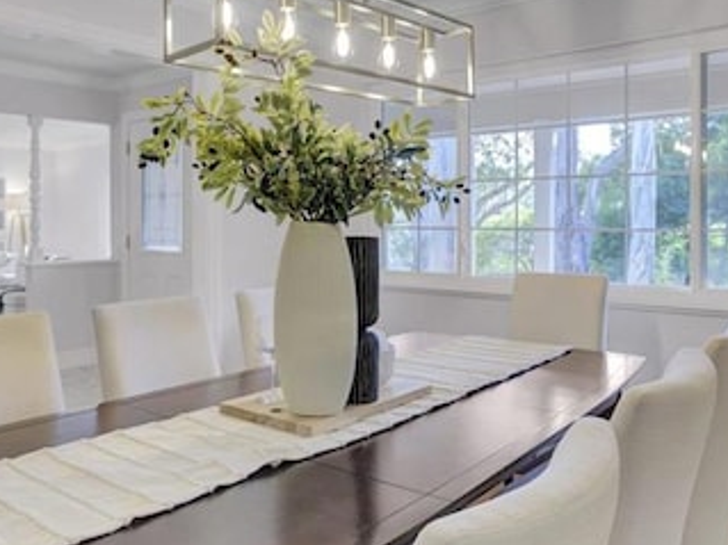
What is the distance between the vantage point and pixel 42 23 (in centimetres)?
295

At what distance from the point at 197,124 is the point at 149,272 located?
4.60 meters

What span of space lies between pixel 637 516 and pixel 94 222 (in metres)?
10.5

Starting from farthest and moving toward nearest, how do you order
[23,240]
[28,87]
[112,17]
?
[23,240]
[28,87]
[112,17]

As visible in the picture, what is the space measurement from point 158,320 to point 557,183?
7.42 feet

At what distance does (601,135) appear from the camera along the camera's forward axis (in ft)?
11.7

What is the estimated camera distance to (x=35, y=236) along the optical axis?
20.3ft

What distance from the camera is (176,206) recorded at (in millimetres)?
5695

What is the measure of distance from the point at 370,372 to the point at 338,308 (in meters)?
0.28

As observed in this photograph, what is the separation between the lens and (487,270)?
13.0ft

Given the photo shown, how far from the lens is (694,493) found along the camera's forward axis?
1.69m

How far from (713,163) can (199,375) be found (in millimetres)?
2431

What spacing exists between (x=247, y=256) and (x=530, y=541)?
3.48 metres

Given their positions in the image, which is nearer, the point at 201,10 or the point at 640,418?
the point at 640,418

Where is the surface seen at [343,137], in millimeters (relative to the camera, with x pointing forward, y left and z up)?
(1639, 52, 316)

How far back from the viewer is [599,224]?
3585mm

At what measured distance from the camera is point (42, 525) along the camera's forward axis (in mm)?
1110

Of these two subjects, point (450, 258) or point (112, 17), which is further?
point (450, 258)

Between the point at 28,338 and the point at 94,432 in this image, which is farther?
the point at 28,338

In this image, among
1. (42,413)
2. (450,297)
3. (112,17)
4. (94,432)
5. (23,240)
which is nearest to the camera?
(94,432)

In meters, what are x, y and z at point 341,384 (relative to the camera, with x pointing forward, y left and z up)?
(1.71, 0.06, -0.26)

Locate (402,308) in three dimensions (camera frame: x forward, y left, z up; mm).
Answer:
(4158, -213, -206)

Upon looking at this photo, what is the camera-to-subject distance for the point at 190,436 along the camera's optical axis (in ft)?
5.20
